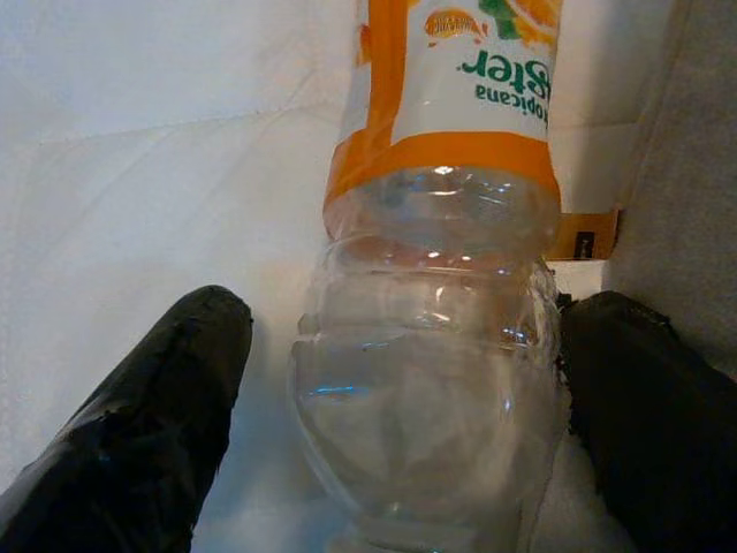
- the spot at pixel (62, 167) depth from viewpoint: 14.3 cm
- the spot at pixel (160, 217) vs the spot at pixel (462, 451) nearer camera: The spot at pixel (462, 451)
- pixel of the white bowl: White bowl not found
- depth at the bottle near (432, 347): 8.3 cm
